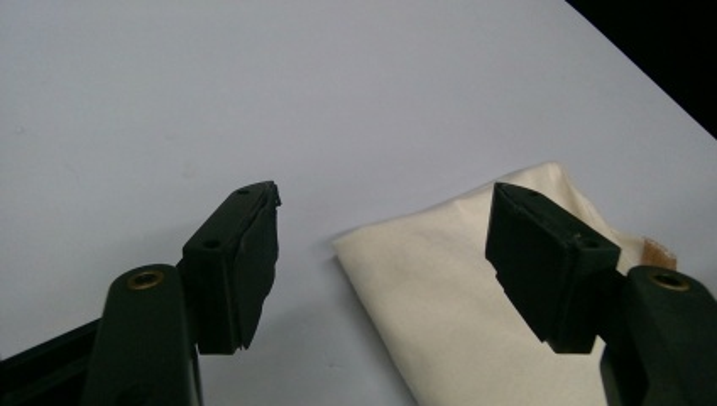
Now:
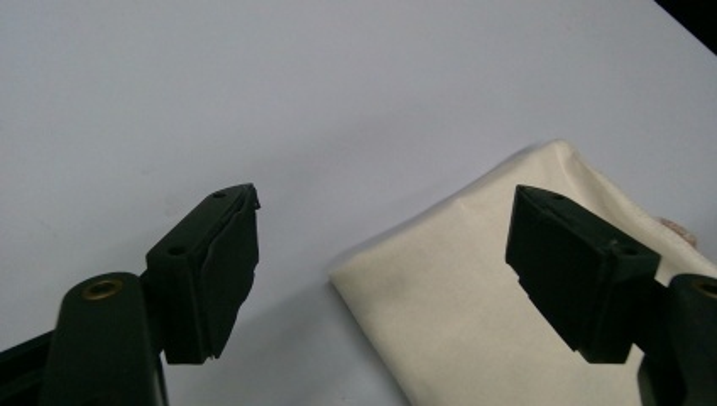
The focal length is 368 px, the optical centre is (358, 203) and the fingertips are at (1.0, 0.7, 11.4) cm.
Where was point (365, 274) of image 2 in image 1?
[368, 253]
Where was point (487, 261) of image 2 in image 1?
[479, 254]
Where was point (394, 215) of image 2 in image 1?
[399, 206]
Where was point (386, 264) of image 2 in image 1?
[388, 248]
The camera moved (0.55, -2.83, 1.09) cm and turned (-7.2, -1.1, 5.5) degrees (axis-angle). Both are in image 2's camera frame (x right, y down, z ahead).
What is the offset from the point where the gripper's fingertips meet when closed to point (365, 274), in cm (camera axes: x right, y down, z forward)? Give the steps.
Same point in image 1: (368, 253)
Lens distortion: small
Without the rotation = (368, 253) rotated by (7.2, 1.1, -5.5) degrees = (377, 205)
Parallax in y = 205 − 274 = -69 px
Pixels from centre = 205 − 203 = 2 px
Depth = (focal length × move down − pixels from centre × move ahead) / parallax = (368 × (-2.83) − 2 × 1.09) / (-69) = (-1041.44 − 2.18) / (-69) = -1043.62 / (-69) = 15.1 cm
Right of the camera = (x − centre x) × depth / focal length = (365 − 358) × 15.1 / 368 = 0.3 cm
Down from the camera = (y − centre y) × depth / focal length = (274 − 203) × 15.1 / 368 = 2.9 cm
Offset = (right, down, depth) − fingertips = (0.3, 2.9, 15.1) − (1.0, 0.7, 11.4) = (-0.7, 2.2, 3.7) cm
Between the fingers? no
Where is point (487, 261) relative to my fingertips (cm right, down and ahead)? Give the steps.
Same point in image 1: (479, 254)
Lens distortion: small
Without the rotation = (479, 254) rotated by (7.2, 1.1, -5.5) degrees = (488, 196)
Parallax in y = 196 − 261 = -65 px
Pixels from centre = 196 − 203 = -7 px
Depth = (focal length × move down − pixels from centre × move ahead) / parallax = (368 × (-2.83) − (-7) × 1.09) / (-65) = (-1041.44 − (-7.63)) / (-65) = -1033.81 / (-65) = 15.9 cm
Right of the camera = (x − centre x) × depth / focal length = (487 − 358) × 15.9 / 368 = 5.6 cm
Down from the camera = (y − centre y) × depth / focal length = (261 − 203) × 15.9 / 368 = 2.5 cm
Offset = (right, down, depth) − fingertips = (5.6, 2.5, 15.9) − (1.0, 0.7, 11.4) = (4.6, 1.8, 4.5) cm
Between the fingers? no
